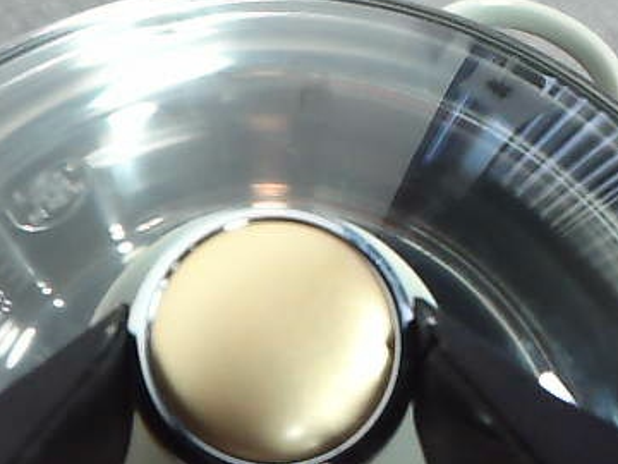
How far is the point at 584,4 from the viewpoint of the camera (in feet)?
1.323

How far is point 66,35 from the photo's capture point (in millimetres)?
219

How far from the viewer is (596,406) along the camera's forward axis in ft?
0.739

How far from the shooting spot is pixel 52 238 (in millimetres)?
227

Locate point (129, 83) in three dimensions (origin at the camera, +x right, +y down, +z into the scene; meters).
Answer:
(-0.052, -0.043, 0.223)

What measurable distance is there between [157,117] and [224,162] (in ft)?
0.081

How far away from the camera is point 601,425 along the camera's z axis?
91 millimetres

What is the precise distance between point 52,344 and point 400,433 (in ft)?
0.482

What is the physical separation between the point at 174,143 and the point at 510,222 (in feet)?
0.336

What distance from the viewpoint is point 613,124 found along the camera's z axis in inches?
8.36

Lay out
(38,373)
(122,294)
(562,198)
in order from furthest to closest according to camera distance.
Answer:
1. (562,198)
2. (122,294)
3. (38,373)

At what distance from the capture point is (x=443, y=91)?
226 millimetres

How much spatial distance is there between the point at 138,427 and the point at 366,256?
43mm

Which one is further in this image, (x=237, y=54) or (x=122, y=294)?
(x=237, y=54)

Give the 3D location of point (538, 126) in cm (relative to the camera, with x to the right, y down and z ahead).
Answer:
(6.4, -3.0, 22.0)

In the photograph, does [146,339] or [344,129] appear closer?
[146,339]

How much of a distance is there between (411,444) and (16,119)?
0.153 meters

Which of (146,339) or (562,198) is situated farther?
(562,198)

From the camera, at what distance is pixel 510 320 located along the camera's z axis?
24.7 cm

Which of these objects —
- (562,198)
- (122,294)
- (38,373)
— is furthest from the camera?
(562,198)

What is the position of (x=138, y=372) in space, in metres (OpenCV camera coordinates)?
(-0.025, 0.020, 0.115)

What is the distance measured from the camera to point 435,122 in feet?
0.755

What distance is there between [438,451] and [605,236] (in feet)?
0.443
